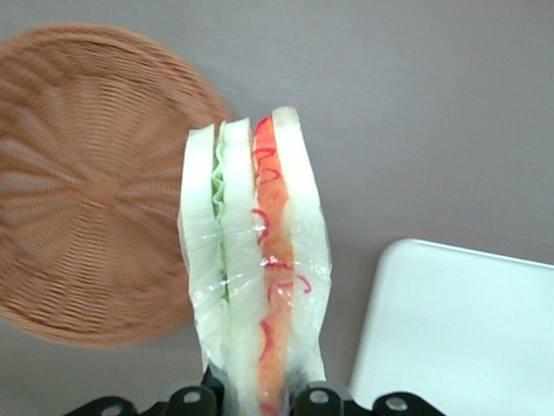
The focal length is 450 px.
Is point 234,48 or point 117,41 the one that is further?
point 234,48

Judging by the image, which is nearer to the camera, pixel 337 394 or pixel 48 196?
pixel 337 394

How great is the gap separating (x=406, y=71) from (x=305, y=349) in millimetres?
384

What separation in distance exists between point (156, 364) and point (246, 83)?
311mm

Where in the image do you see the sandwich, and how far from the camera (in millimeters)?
(256, 278), 138 millimeters

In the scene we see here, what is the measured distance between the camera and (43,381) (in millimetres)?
496

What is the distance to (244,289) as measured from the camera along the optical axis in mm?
136

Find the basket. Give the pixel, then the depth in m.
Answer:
(59, 186), 0.456 m

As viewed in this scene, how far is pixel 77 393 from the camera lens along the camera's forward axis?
19.57 inches

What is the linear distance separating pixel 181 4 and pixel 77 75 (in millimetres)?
121

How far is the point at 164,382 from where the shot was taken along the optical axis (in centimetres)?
49.4

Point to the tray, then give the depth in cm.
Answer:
(513, 361), 48.2 cm

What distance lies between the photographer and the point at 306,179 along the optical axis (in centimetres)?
15.6

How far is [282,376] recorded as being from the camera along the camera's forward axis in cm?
12.6

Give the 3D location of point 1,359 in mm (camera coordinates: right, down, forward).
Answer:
(-296, 163, 493)

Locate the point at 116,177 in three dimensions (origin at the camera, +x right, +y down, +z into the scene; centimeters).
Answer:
(-15.8, -3.0, 45.3)

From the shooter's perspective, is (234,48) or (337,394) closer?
(337,394)

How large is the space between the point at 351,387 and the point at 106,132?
36.8cm

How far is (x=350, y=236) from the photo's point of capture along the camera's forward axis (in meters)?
0.471

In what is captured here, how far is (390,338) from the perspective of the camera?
1.581ft
